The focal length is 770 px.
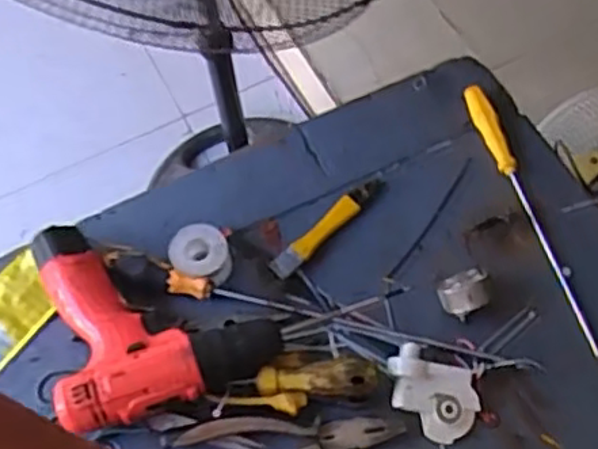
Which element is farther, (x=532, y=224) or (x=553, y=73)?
(x=553, y=73)

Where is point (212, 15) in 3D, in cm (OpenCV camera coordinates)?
(-10.6, -25.5, 94.1)

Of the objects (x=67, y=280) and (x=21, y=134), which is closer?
(x=67, y=280)

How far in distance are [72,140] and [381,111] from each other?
3.185 ft

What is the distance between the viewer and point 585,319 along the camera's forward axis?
698 mm

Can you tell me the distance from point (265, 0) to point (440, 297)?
0.407 meters

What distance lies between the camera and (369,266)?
0.731 m

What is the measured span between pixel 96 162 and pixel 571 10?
3.214 feet

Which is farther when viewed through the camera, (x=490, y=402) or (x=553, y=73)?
(x=553, y=73)

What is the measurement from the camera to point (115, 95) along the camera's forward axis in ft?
5.326

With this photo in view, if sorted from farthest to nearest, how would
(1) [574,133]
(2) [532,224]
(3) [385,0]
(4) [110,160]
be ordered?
(4) [110,160] > (3) [385,0] > (1) [574,133] > (2) [532,224]

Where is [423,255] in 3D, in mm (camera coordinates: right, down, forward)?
(119, 30, 727)

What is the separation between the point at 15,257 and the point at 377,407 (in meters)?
0.367

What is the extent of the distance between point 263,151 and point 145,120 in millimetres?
882

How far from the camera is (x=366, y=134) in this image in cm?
80.1

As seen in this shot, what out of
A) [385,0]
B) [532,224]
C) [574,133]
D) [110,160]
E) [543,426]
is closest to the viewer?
[543,426]

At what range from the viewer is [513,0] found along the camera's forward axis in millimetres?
1425

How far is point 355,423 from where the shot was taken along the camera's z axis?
25.52 inches

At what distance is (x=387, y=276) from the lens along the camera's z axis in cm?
71.5

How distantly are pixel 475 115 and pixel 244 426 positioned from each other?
38.3cm

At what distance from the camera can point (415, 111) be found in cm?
80.4

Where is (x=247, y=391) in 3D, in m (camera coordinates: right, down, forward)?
(-0.044, 0.143, 0.659)

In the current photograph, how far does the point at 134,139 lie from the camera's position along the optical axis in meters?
1.606
